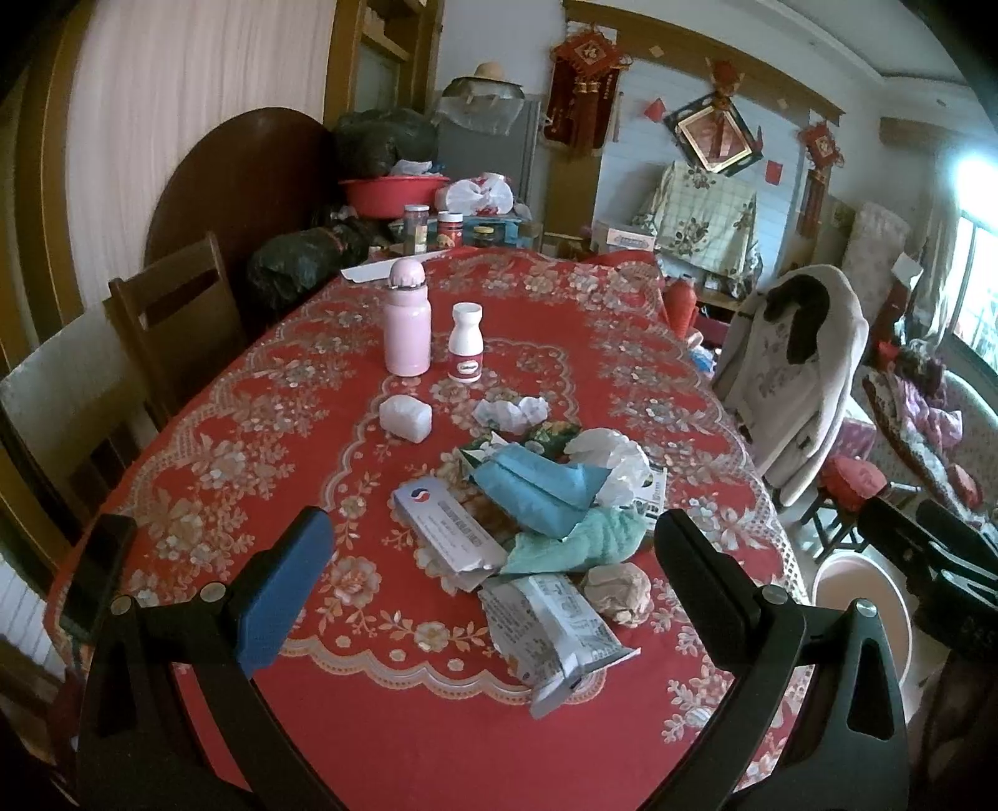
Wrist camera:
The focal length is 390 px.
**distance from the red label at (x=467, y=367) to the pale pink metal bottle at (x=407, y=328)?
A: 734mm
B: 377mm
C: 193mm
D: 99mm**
D

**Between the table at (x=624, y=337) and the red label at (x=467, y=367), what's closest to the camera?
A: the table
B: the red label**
B

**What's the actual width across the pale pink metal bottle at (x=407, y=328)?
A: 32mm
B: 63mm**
B

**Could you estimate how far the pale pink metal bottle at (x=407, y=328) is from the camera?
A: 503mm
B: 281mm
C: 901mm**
A

